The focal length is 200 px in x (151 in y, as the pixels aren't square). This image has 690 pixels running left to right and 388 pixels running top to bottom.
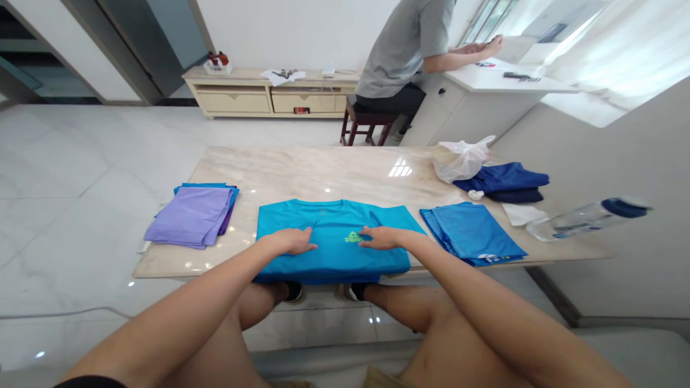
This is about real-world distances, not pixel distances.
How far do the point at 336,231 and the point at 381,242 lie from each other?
185 mm

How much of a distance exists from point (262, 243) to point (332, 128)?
184.0 cm

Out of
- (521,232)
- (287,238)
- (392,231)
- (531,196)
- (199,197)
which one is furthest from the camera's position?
(531,196)

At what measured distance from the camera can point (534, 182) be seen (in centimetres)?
77.3

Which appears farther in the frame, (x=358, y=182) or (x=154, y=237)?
(x=358, y=182)

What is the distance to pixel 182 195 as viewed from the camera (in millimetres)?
546

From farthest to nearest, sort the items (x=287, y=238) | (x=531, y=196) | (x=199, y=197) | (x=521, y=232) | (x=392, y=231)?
(x=531, y=196) → (x=521, y=232) → (x=199, y=197) → (x=392, y=231) → (x=287, y=238)

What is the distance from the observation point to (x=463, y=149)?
0.754 metres

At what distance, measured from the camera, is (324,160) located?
2.746 ft

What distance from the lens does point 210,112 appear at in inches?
69.75

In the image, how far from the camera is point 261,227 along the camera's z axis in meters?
0.542

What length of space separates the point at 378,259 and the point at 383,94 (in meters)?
1.150

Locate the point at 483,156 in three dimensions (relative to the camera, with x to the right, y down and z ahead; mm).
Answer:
(469, -167, 756)

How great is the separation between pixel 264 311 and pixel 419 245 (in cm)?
38.9

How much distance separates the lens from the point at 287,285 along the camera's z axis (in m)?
0.604

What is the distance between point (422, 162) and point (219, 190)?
31.76 inches

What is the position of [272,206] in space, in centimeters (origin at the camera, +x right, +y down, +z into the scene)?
(-23.4, 5.5, 60.9)

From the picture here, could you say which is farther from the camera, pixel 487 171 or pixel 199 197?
pixel 487 171

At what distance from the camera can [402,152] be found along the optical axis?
985 mm

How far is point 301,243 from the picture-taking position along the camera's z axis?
39.5 centimetres

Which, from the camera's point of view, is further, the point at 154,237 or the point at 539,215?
the point at 539,215

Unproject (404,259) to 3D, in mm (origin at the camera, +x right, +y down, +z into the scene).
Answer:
(156, 231, 529)

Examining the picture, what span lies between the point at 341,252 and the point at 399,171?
20.00 inches
